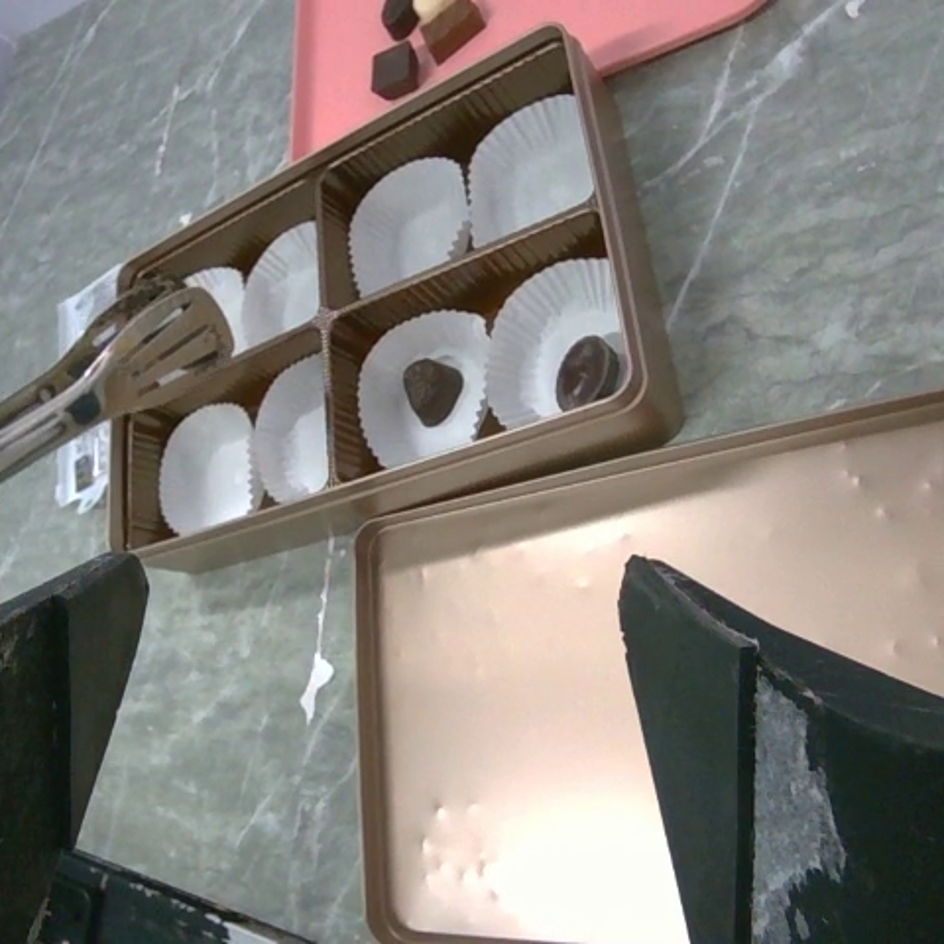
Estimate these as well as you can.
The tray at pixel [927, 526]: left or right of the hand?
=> Hmm, right.
